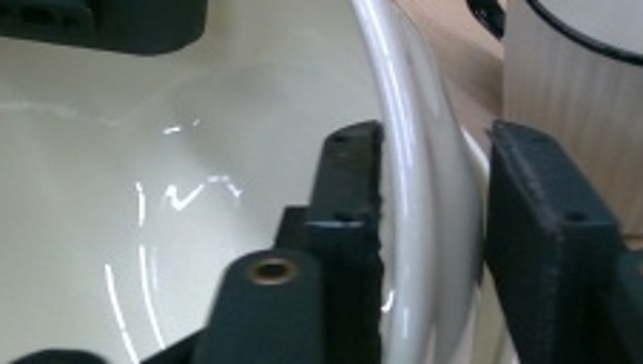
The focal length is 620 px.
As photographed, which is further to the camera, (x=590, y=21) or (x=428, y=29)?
(x=428, y=29)

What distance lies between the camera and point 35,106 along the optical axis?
6.79 inches

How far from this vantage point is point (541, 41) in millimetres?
158

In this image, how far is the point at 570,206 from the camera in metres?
0.075

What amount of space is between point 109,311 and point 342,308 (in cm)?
12.1

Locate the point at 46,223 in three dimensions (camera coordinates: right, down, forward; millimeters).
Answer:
(-73, 11, 176)

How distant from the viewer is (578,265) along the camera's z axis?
0.072m

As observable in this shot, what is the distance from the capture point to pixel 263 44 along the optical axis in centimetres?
16.3

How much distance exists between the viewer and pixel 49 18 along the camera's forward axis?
99 millimetres

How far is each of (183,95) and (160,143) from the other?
1.6 centimetres

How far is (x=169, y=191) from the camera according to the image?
183 millimetres

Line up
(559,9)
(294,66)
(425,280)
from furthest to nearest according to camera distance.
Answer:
1. (559,9)
2. (294,66)
3. (425,280)

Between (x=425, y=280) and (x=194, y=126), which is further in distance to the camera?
(x=194, y=126)

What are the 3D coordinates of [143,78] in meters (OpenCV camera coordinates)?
(-0.049, -0.029, 0.175)

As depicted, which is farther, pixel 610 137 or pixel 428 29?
pixel 428 29

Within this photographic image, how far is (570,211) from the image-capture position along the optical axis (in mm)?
74

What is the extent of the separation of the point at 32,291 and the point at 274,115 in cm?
7.8

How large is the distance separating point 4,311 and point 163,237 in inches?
1.67

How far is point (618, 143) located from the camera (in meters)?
0.167

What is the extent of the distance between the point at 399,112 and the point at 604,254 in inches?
1.18

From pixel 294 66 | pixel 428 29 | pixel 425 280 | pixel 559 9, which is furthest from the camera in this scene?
pixel 428 29

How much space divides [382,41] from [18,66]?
0.411 feet

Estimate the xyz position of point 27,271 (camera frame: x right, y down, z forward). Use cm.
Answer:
(-7.7, 2.3, 17.3)
